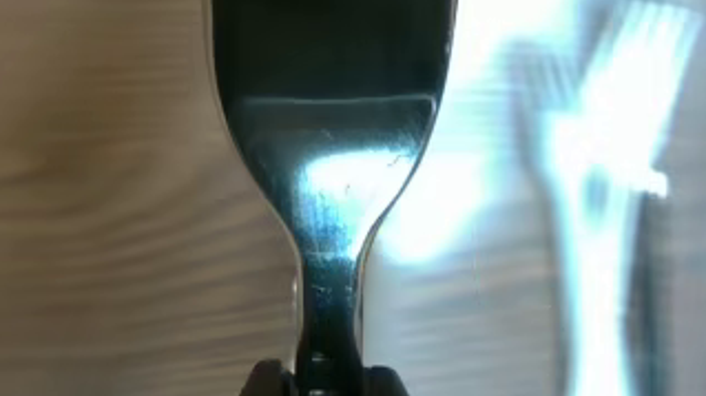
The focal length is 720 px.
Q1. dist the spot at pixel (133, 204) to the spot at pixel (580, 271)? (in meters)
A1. approximately 0.184 meters

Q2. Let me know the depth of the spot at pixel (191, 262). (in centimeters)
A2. approximately 28.3 centimeters

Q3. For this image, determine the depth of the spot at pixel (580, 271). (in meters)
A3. approximately 0.305 meters

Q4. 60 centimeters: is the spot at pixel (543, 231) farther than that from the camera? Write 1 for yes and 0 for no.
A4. 0

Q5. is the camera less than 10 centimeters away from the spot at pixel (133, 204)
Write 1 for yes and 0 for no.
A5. 0

